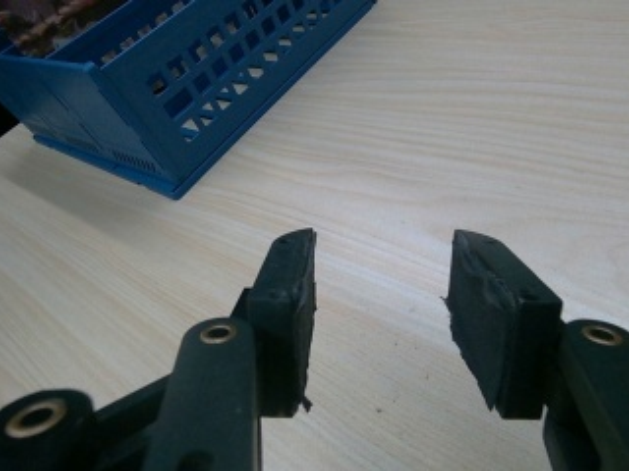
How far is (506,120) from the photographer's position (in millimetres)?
233

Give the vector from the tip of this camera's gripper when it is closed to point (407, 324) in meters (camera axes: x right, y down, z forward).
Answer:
(0.022, 0.031, 0.065)

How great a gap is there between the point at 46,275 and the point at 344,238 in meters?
0.202

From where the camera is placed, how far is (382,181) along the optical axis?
0.774 feet

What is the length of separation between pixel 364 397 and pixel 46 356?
18.0 centimetres

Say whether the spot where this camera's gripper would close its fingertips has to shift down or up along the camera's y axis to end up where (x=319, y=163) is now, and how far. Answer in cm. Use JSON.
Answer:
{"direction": "up", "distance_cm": 5.1}

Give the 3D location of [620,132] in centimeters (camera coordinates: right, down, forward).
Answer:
(15.2, -5.1, 20.1)

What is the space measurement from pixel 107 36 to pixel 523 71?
35.3 cm

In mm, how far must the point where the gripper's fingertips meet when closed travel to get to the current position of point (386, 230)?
103

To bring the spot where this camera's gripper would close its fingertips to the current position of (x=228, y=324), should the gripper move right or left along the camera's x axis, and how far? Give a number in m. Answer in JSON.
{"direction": "left", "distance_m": 0.031}

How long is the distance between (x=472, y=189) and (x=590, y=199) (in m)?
0.053

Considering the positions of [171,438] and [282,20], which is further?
[282,20]

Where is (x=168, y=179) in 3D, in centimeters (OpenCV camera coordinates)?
(-9.7, -3.7, 29.2)

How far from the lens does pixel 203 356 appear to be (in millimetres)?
66

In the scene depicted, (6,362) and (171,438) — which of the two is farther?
(6,362)

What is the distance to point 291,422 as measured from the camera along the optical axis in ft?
0.550

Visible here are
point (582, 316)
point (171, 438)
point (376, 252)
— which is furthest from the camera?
point (376, 252)

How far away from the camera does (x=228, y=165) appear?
297 mm

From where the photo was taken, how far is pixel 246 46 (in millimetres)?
302

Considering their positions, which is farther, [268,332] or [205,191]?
[205,191]

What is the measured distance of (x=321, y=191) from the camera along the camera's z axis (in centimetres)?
24.8

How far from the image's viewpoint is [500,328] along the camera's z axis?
0.072m

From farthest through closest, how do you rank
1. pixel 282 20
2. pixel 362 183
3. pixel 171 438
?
pixel 282 20 → pixel 362 183 → pixel 171 438

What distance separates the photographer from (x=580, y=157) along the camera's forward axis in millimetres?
199

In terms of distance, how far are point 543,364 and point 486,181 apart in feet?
0.513

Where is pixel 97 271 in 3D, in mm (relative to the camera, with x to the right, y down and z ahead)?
(-133, 22, 272)

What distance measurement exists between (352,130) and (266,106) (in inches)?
3.36
